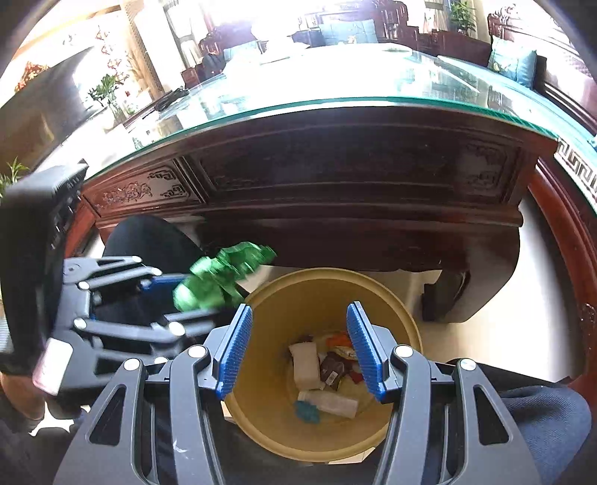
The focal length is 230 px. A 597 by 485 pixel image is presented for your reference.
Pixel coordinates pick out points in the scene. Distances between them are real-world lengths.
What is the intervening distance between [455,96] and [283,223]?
10.59 inches

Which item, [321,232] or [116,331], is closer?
[116,331]

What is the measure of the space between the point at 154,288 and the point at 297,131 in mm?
193

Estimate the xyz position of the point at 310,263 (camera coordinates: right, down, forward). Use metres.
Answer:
(0.022, 0.023, 0.364)

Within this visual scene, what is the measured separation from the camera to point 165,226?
0.844 feet

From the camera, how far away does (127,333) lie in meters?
0.090

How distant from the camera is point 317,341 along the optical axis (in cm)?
47.9

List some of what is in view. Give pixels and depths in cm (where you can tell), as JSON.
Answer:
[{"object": "pale floor", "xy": [522, 336]}, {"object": "carved dark wood table", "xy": [336, 179], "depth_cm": 25.7}]

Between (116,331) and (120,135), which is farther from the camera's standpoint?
(120,135)

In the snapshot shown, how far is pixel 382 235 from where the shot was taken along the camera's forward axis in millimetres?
289

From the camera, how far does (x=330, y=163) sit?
0.240m

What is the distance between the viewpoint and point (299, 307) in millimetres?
399

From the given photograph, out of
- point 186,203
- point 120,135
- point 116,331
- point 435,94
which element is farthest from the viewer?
point 120,135

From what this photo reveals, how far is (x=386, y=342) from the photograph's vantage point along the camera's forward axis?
0.083 metres

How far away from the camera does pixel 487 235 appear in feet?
0.759

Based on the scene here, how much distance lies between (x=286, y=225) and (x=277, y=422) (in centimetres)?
32.3

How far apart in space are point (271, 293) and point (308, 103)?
0.271 m

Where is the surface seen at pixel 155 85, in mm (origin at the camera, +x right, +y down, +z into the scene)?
(-1657, -1916, 1774)
